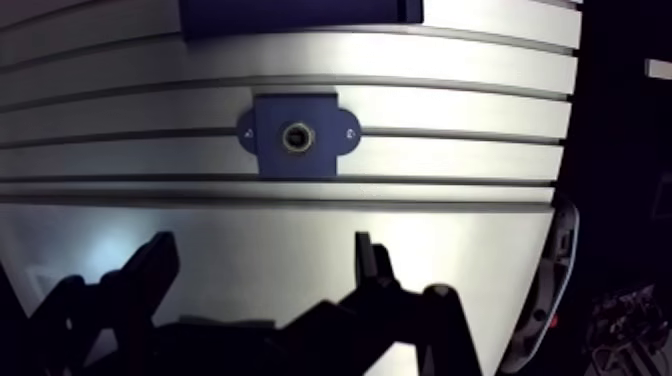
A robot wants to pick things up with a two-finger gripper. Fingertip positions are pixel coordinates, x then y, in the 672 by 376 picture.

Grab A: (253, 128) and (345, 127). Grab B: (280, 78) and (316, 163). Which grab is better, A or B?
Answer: A

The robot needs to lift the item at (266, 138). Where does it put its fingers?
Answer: [[251, 131], [345, 132]]

